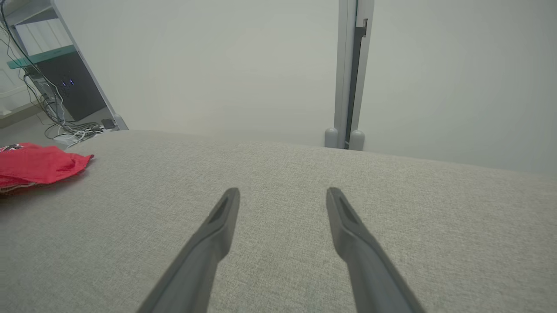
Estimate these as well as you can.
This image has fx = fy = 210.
Q1. the grey post @ (346, 74) or the garment @ (39, 167) nearer to camera
A1. the garment

Q2. Does the gap between the lens and the point at (231, 262) exceed 35cm?
A2. nope

Q3. From where this photo was taken, how far away is the point at (352, 232) in cm?
A3. 7.9cm

Q4. For the point at (361, 234) and the point at (387, 134), whose distance to the camera is larger?
A4. the point at (387, 134)

